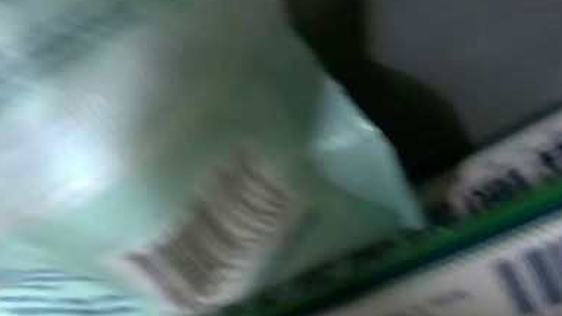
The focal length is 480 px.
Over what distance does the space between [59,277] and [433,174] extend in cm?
6.4

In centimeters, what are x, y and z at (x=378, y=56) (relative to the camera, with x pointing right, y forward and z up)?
(1.7, 8.4, 1.8)

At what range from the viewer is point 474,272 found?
6.0 centimetres

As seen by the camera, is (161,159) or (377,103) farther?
(377,103)

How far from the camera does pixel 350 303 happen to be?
0.067 metres

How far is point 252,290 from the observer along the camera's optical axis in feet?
0.231

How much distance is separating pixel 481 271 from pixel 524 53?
4.1 cm

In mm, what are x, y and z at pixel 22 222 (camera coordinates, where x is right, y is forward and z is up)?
(-33, 64, -8)

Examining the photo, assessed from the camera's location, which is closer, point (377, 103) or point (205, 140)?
point (205, 140)

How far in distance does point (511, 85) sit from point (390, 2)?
2.6cm

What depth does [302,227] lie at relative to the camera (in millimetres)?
71

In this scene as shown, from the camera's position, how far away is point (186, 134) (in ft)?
0.208

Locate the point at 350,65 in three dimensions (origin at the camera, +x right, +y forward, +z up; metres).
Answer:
(0.013, 0.085, 0.016)

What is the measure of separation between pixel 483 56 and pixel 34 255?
7.7 cm

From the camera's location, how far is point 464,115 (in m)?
0.085

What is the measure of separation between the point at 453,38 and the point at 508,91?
14mm

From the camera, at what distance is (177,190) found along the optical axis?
6.4 cm

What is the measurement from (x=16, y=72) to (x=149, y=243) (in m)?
0.025

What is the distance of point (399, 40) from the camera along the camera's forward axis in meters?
0.083

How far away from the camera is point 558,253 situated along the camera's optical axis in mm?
57
